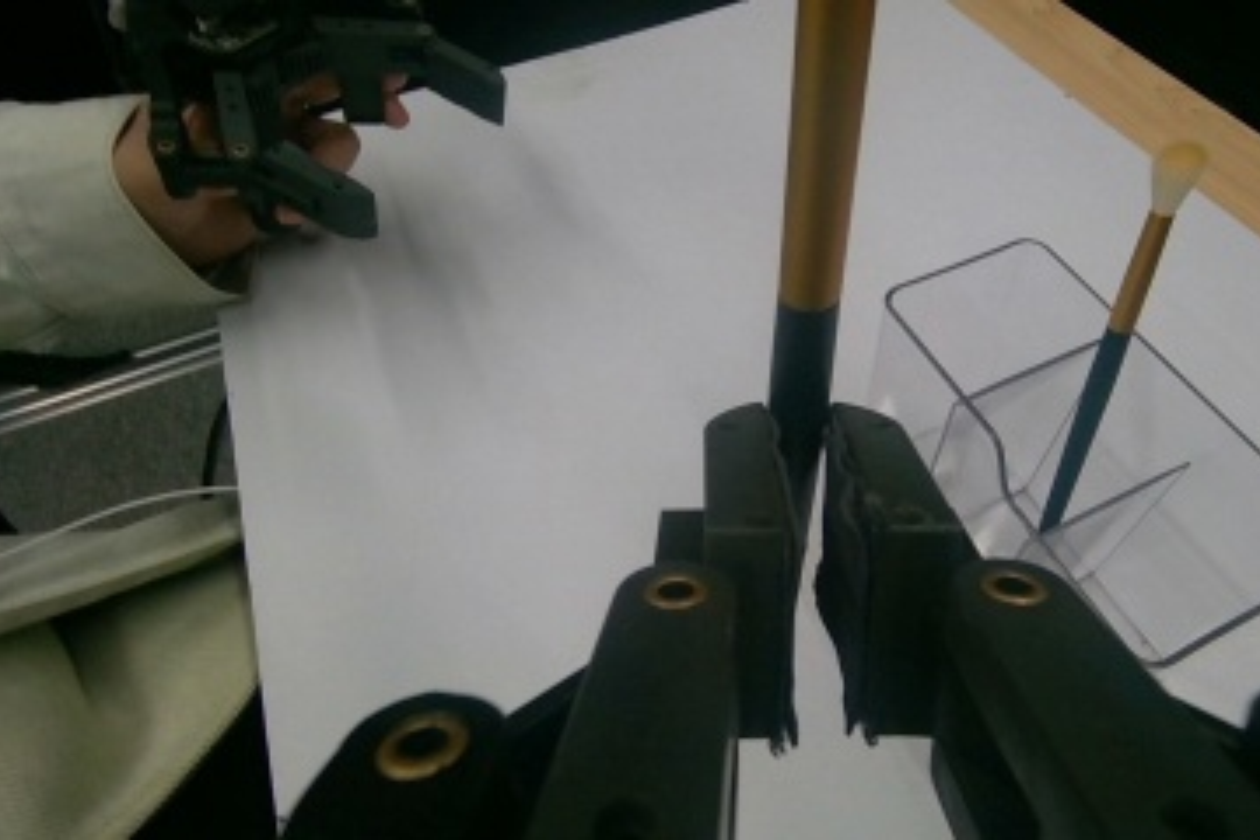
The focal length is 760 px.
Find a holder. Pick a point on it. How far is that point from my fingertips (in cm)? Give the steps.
Where the fingertips would meet: at (790, 464), depth ≈ 11.2 cm
Holder: at (1216, 579), depth ≈ 23.2 cm
Ahead = object depth − fingertip depth = 23.2 − 11.2 = 12.0 cm
Right of the fingertips ≈ 14.0 cm
Down from the fingertips ≈ 4.2 cm
Straight-line distance = √(ahead² + right² + down²) = √(12.0² + 14.0² + 4.2²) = 18.9 cm
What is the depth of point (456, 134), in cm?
46.3
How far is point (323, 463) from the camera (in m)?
0.332
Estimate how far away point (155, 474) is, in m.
1.132
